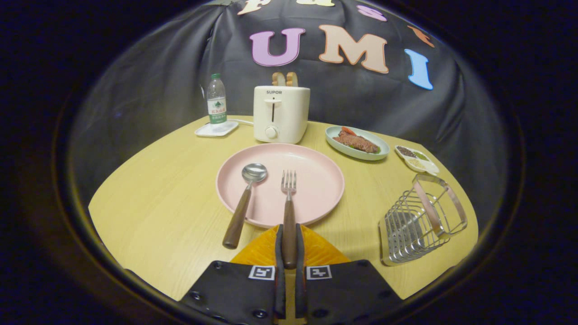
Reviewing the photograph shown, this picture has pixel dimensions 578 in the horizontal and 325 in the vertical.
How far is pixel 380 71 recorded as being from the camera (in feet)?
1.53

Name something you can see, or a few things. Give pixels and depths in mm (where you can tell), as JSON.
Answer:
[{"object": "small condiment dish", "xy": [417, 159], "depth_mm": 370}, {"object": "white toaster", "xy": [281, 113], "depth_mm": 316}, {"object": "water bottle", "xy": [216, 99]}, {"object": "wire cutlery holder", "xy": [420, 221]}, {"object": "spoon", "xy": [246, 198], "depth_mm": 177}, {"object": "fork", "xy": [289, 198], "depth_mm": 197}]

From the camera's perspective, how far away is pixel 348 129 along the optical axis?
17.18 inches

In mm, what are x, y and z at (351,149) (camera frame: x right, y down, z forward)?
(146, -54, 340)

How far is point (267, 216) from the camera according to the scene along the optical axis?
18.5cm

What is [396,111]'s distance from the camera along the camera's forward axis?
567 millimetres

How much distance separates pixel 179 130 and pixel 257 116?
0.41 metres

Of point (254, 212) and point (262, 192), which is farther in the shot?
point (262, 192)

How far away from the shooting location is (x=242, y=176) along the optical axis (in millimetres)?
243

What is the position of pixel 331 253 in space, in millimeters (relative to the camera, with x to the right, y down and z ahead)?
(28, 68, 85)

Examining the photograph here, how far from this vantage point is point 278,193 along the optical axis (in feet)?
0.74

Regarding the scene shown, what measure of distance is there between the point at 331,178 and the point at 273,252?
194mm

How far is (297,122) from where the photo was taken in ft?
1.10

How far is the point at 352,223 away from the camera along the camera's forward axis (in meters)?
0.19

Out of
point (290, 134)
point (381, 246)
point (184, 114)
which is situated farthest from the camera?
point (184, 114)

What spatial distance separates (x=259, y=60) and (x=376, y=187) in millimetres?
832

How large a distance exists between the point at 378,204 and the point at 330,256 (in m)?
0.19

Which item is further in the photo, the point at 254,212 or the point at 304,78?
the point at 304,78
